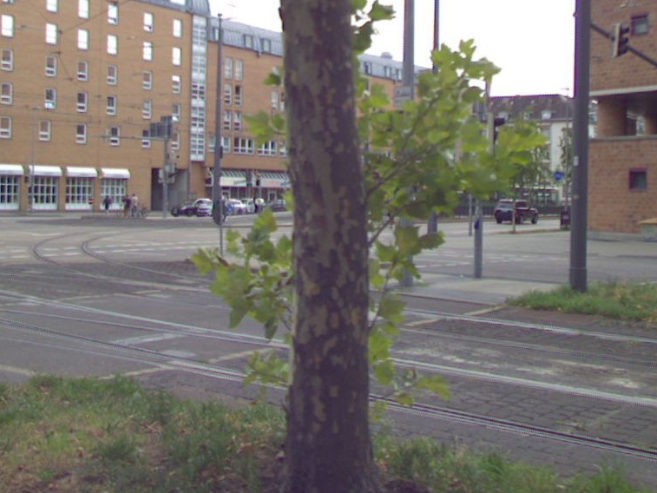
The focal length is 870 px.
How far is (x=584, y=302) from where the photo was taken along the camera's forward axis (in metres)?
12.4

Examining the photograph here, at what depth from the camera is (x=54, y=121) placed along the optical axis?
73.6m

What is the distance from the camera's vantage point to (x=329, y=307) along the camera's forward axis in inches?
493

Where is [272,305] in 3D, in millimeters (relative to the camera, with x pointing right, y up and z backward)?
(-855, -822, -12770)

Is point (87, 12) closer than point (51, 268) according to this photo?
No

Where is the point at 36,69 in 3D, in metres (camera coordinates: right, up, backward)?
(-25.07, 14.75, -71.90)

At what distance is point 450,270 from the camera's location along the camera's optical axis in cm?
2006

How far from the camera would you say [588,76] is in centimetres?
3995

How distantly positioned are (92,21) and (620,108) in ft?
170

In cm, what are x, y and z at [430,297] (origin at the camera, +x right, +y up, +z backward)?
(159, -76, -1396)

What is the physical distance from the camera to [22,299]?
13.0 m

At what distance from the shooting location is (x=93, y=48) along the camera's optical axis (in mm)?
76601

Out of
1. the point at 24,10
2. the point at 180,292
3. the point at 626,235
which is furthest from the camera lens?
the point at 24,10

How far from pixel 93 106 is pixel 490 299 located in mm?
68860

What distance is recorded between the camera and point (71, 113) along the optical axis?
7504 cm

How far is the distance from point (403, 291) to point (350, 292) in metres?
0.88

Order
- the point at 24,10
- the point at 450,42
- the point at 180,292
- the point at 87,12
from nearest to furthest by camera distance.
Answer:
the point at 450,42 → the point at 180,292 → the point at 24,10 → the point at 87,12

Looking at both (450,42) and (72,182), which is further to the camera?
(72,182)

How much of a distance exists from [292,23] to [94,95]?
7769cm

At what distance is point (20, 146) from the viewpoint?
71099 millimetres

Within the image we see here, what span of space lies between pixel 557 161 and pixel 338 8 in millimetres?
54280

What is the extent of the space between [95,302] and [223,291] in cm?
267

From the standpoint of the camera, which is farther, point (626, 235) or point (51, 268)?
point (626, 235)
